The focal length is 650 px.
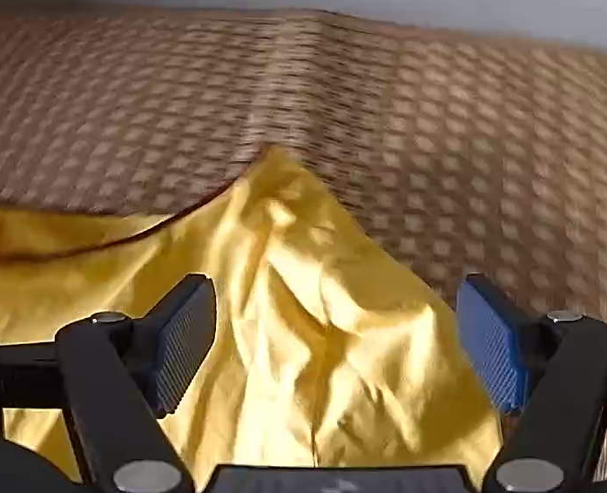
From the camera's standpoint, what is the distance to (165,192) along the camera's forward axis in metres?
0.385

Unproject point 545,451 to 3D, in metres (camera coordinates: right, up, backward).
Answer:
(0.025, -0.023, -0.064)

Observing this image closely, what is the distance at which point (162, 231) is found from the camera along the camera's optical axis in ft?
1.191

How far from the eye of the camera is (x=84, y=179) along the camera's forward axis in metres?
0.399

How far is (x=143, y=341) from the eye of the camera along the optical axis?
0.318ft

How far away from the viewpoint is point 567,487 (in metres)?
0.058

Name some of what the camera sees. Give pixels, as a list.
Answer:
- woven brown sofa seat (498, 134)

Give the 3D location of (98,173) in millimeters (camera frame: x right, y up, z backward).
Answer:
(-131, 44, -399)

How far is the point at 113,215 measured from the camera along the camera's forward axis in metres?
0.383

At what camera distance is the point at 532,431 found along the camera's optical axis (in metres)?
0.068

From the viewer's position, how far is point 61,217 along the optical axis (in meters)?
0.382
